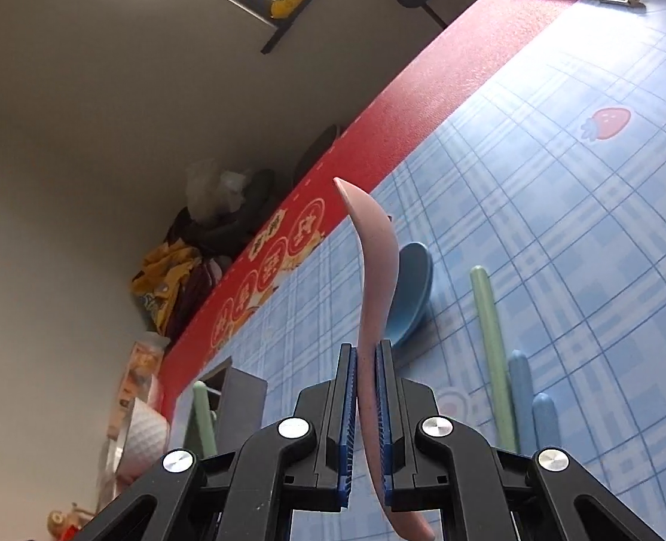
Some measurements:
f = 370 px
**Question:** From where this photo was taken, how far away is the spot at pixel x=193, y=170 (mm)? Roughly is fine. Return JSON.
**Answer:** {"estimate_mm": 1076}

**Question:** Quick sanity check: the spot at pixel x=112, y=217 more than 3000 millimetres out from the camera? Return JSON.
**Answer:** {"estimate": false}

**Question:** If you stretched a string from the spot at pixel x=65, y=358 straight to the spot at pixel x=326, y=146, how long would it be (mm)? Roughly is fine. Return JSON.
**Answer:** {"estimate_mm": 985}

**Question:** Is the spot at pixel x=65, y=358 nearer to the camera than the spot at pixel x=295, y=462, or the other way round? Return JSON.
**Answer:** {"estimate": "spot at pixel x=295, y=462"}

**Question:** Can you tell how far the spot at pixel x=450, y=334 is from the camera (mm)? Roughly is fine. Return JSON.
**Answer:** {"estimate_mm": 177}

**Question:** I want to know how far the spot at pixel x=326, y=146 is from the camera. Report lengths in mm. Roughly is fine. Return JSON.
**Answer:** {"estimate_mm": 1071}

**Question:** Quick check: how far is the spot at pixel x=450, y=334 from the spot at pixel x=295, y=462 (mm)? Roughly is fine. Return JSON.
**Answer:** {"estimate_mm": 123}

